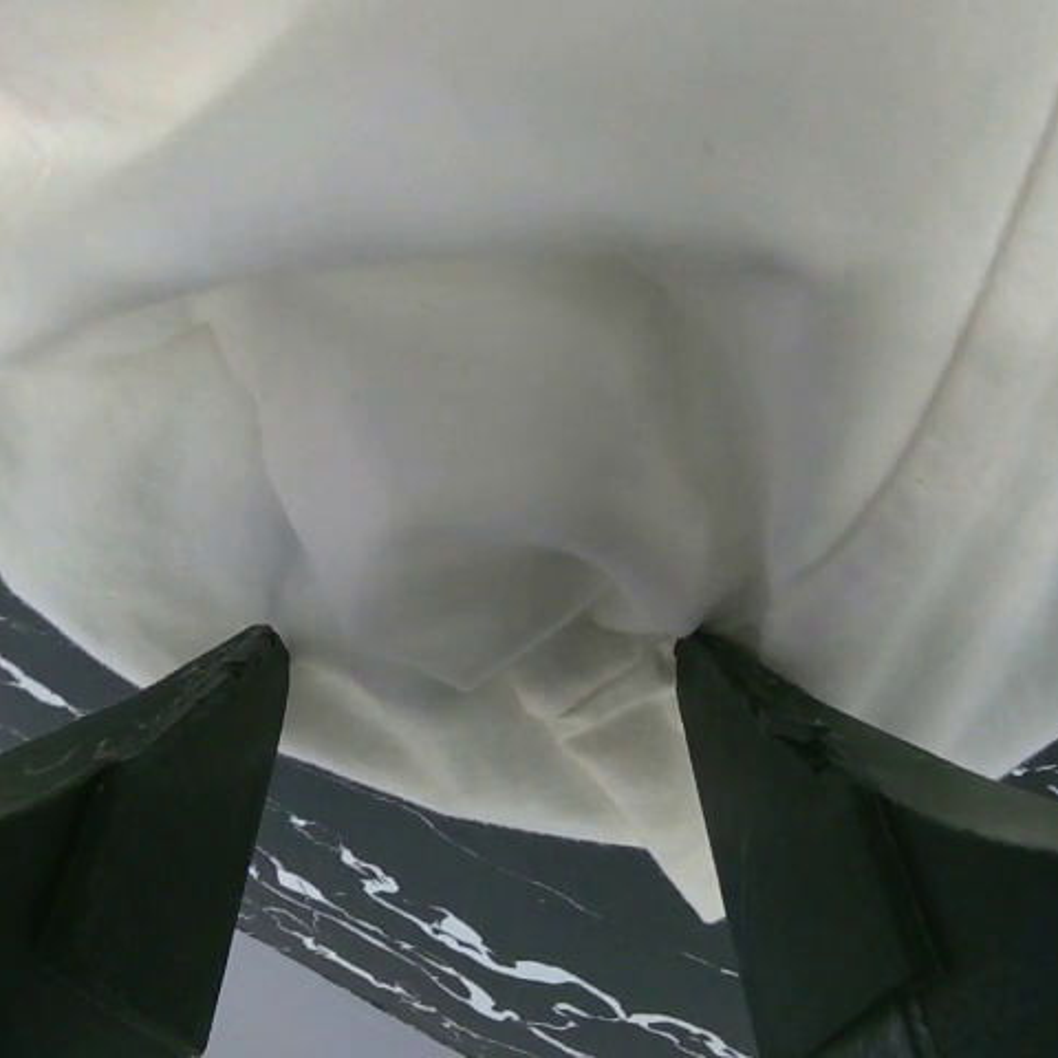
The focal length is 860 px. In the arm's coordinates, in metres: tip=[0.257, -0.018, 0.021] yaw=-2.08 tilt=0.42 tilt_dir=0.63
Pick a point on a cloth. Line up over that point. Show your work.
Cloth: at (483, 347)
Where the gripper would land: (483, 648)
Error right in the image ≈ -0.002 m
Error up in the image ≈ 0.055 m
Image right, in the arm's axes = (cos(yaw), sin(yaw)) = (cos(-2.08), sin(-2.08)) = (-0.487, -0.873)
Image up, in the arm's axes = (-sin(yaw), cos(yaw)) = (0.873, -0.487)
Move = error right * image right + error up * image up = -0.002 * (-0.487, -0.873) + 0.055 * (0.873, -0.487) = (0.049, -0.025) m
Goal = tip + move = (0.257, -0.018) + (0.049, -0.025) = (0.306, -0.043) m
Length of the move = sqrt(0.049^2 + (-0.025)^2) = 0.055 m
Lined up already (within 0.02 m)? 0.055 >= 0.02, so no
